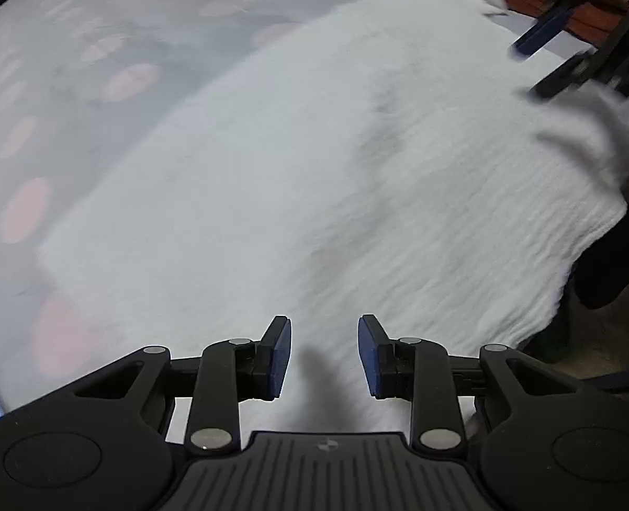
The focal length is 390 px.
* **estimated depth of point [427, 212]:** 256 millimetres
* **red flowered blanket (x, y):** not in frame
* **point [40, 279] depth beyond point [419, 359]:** 173 millimetres
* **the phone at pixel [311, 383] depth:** no phone in view
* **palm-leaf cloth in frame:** no
